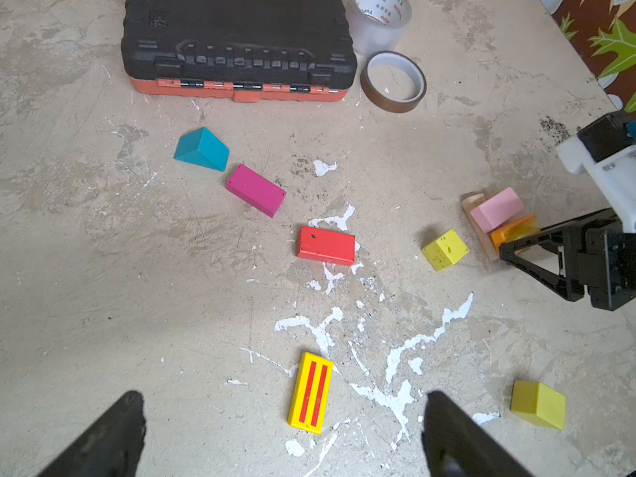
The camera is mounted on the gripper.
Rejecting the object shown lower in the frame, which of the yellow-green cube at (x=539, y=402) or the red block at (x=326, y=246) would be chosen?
the red block
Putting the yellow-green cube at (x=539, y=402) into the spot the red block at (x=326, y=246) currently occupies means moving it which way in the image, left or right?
left
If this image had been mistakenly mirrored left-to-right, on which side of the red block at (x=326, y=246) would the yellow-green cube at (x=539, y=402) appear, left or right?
left
